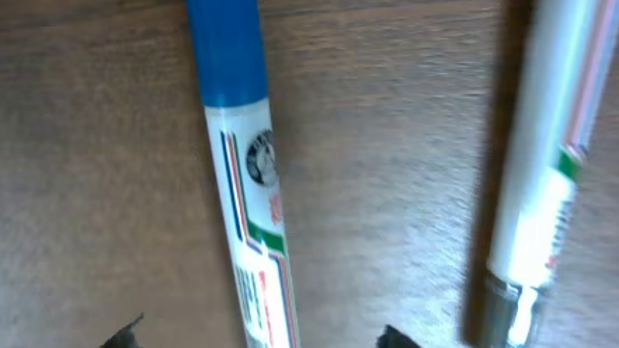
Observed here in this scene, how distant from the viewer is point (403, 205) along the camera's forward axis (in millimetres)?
131

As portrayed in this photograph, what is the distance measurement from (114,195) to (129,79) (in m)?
0.033

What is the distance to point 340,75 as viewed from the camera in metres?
0.114

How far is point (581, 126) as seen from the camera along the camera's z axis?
0.364 feet

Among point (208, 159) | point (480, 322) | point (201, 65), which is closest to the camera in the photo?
point (201, 65)

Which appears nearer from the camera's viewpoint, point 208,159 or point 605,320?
point 208,159

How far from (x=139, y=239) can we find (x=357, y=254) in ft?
0.209

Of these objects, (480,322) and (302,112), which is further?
(480,322)

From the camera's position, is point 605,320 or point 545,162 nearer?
point 545,162

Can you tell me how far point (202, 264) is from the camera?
13.2cm

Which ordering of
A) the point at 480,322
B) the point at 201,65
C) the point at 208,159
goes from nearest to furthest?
the point at 201,65 < the point at 208,159 < the point at 480,322

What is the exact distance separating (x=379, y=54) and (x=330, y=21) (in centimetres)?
1.4

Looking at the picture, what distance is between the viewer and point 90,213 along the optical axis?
0.399 ft

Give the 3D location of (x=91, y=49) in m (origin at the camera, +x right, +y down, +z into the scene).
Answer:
(-0.052, -0.030, 0.105)

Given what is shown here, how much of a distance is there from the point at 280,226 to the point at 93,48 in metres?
0.063

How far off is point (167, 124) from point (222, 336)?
0.236 ft

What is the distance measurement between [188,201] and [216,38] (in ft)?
0.160

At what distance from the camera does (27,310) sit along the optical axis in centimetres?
13.2

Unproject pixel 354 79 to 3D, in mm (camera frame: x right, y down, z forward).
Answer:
(11, -23, 115)

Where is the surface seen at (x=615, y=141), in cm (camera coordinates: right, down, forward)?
(8.1, -0.9, 13.0)

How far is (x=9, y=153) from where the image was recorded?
0.112m

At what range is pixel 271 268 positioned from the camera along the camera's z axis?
0.382 feet

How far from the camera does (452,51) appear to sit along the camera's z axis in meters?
0.115
